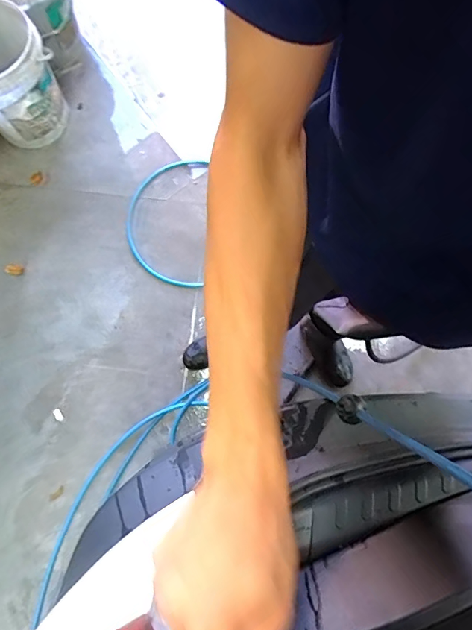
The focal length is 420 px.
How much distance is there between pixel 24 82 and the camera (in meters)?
1.22

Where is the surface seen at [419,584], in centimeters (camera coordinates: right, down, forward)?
(23.8, 35.3, 57.2)

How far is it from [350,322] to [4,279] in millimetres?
1145

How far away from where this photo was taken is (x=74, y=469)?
1280 millimetres

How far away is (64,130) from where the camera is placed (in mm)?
1502

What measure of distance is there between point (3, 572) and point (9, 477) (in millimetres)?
264

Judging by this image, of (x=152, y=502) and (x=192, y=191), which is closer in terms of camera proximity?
(x=152, y=502)

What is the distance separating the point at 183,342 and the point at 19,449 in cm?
60.0

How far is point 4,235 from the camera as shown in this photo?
1424 mm

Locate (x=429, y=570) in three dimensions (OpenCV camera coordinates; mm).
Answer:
(257, 343, 586)

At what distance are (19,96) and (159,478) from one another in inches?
47.76

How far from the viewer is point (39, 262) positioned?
1397mm

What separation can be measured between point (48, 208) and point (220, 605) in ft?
4.86

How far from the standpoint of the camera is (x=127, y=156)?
1.54m

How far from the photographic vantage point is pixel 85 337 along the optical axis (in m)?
1.36

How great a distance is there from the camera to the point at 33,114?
1343mm

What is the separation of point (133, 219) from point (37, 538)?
1034mm

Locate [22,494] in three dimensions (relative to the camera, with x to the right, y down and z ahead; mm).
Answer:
(-651, 543, 1265)

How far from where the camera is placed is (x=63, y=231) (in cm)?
142.7

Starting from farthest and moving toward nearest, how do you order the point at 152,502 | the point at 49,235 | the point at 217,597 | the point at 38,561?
1. the point at 49,235
2. the point at 38,561
3. the point at 152,502
4. the point at 217,597

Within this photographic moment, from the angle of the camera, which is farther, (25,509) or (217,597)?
(25,509)

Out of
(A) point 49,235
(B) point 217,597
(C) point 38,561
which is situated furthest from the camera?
(A) point 49,235
